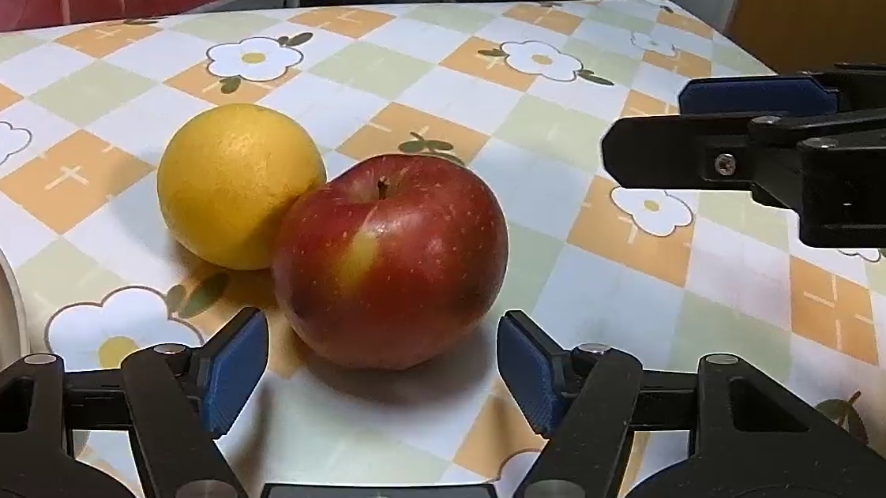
In which direction, leftward or rightward from the camera, would a sideways sweep of the big red apple at (389, 263) bring it into contact with the yellow lemon at (235, 166)?
Answer:
Leftward
Suppose a sheet of paper hides the photo's right half. Would most of the yellow lemon at (235, 166) be hidden?
Answer:
No
With a dark bar growing down from the image's top, would the big red apple at (389, 263) stay uncovered longer than the yellow lemon at (235, 166)?
Answer:
Yes
To drag a selection box from the center of the big red apple at (389, 263) to the center of the yellow lemon at (235, 166) in top-origin pixel coordinates, would the y displacement be negative or positive?
Answer:
Negative
